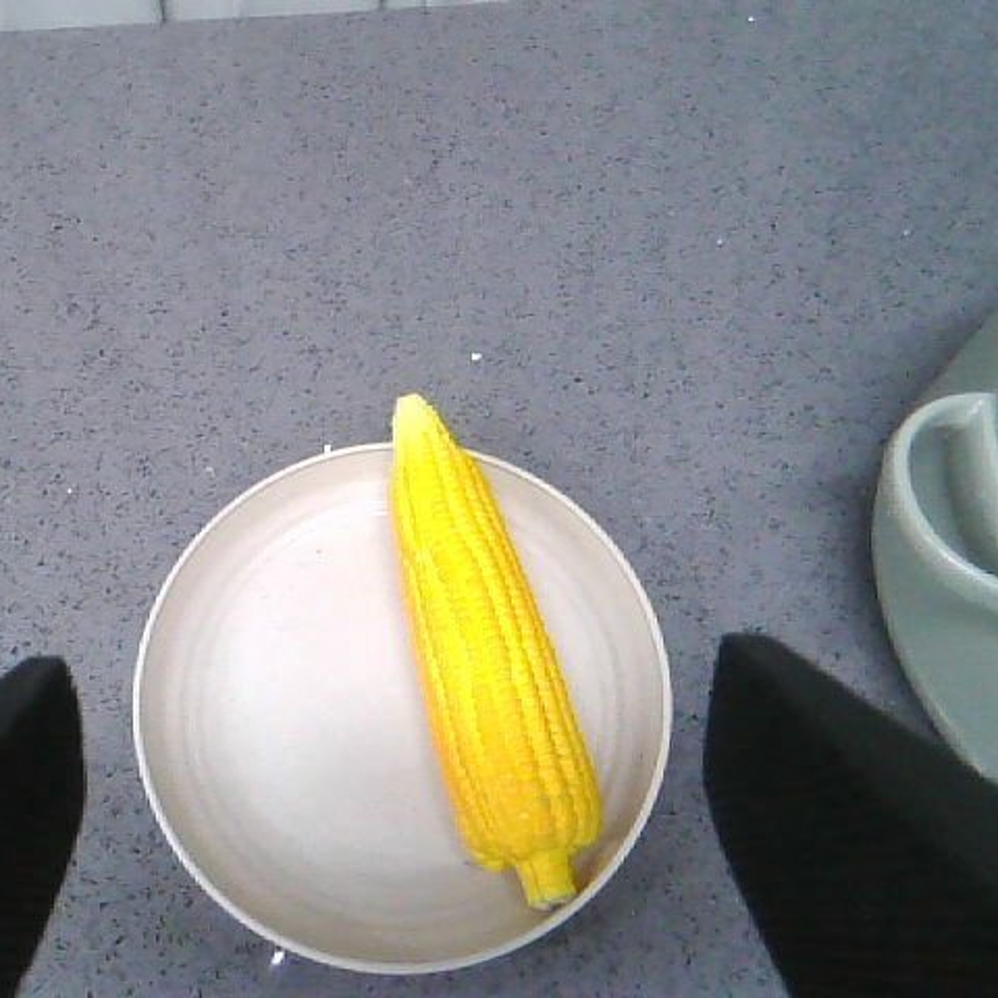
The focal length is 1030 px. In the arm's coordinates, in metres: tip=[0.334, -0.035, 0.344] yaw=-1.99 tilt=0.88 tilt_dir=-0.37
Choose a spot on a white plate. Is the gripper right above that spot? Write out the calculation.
White plate: pixel (252, 728)
Where the gripper would land: (409, 914)
Error right in the picture ≈ -0.058 m
Error up in the picture ≈ 0.065 m
Picture right, in the arm's axes = (cos(yaw), sin(yaw)) = (cos(-1.99), sin(-1.99)) = (-0.407, -0.913)
Picture up, in the arm's axes = (-sin(yaw), cos(yaw)) = (0.913, -0.407)
Move = error right · picture right + error up · picture up = -0.058 · (-0.407, -0.913) + 0.065 · (0.913, -0.407) = (0.083, 0.026) m
Goal = tip + move = (0.334, -0.035) + (0.083, 0.026) = (0.417, -0.009) m
Distance to move = √(0.083² + 0.026²) = 0.087 m
Lined up (within 0.02 m)? 0.087 ≥ 0.02, so no
